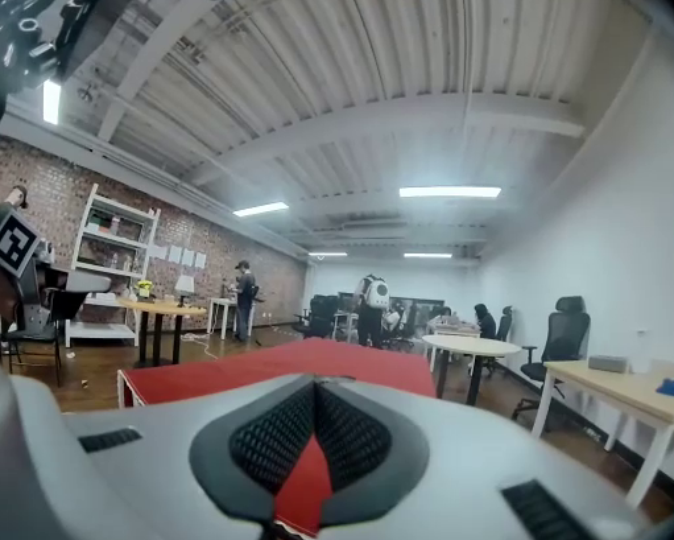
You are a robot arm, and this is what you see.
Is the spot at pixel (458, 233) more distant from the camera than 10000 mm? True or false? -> False
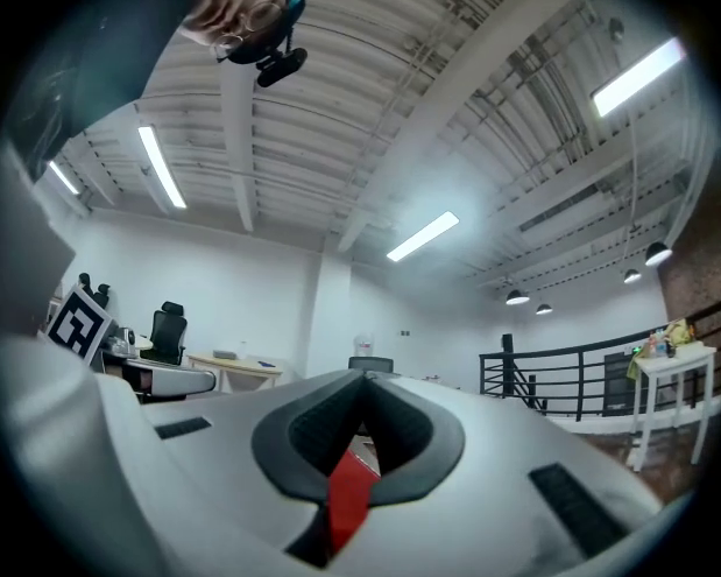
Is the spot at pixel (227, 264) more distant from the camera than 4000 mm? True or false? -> False
